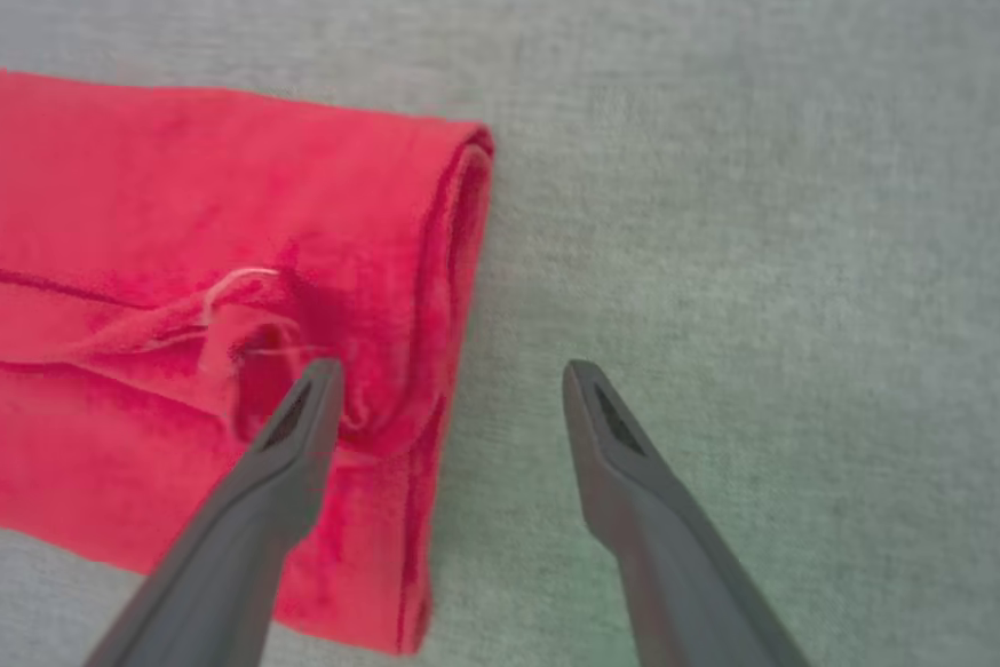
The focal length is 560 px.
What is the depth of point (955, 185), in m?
0.131
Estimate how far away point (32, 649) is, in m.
0.158
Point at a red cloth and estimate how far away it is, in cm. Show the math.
Pixel: (47, 264)
Edges: (46, 540), (111, 87)
Apparent size = sqrt((111 - 46)^2 + (540 - 87)^2) = 458 px
Real size: about 12.7 cm
Depth = focal length * real size / apparent size = 560 * 12.7 / 458 = 15.5 cm
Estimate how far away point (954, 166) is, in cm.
13.2
